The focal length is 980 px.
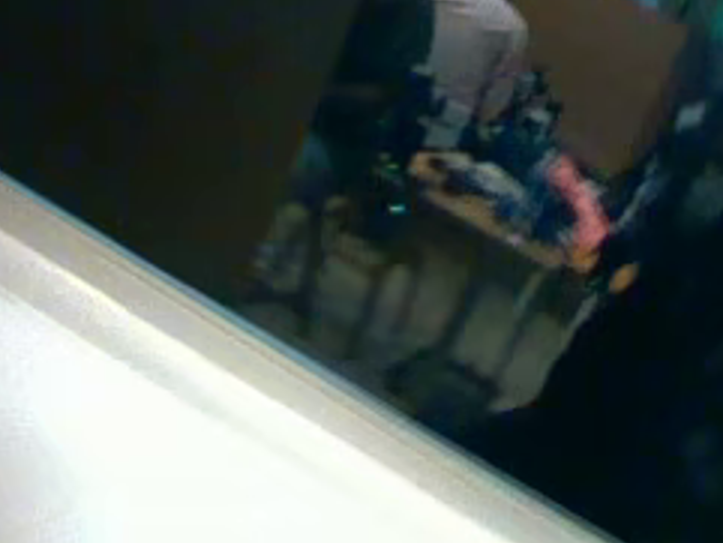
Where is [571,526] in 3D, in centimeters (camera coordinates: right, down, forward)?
(10.2, 12.4, 45.9)

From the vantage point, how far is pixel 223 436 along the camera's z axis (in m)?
0.494

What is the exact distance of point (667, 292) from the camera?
1.504 ft

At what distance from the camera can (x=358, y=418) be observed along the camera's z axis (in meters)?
0.487

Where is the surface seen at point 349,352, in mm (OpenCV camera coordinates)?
(-5, 45, 542)

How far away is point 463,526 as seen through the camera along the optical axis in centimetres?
45.1

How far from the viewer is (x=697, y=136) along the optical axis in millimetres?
447

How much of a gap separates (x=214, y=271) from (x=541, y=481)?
22.0 centimetres

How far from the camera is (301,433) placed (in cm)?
47.8

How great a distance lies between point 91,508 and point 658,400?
0.994 feet

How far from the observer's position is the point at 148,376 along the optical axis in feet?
1.668

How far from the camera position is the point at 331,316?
0.544 metres

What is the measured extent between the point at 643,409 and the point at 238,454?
202 mm

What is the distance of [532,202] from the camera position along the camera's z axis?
1.599 ft

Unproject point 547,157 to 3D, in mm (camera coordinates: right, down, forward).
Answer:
(93, -57, 481)

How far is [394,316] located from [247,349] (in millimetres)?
79

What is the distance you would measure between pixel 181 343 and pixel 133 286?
4.6cm
